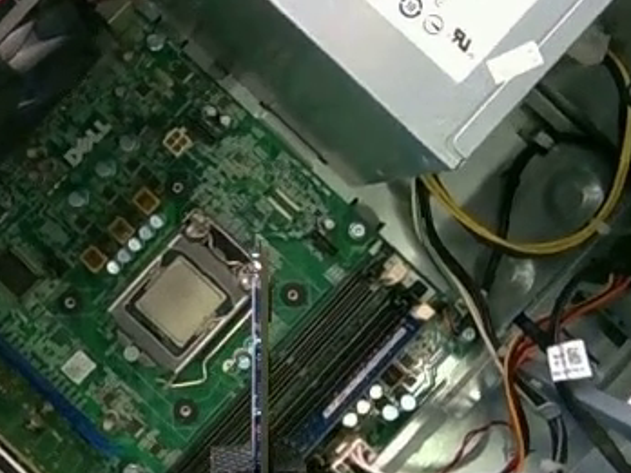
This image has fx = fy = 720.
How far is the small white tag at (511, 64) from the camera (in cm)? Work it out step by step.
Actual span ~ 1.5 cm
Endpoints: (492, 73), (540, 51)
Span in the image = sqrt((540 - 492)**2 + (73 - 51)**2) = 53 px
Depth = focal length * actual span / span in the image = 720 * 1.5 / 53 = 20.4 cm
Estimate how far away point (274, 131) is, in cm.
34.7
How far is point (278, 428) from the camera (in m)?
0.335
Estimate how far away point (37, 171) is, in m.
0.339
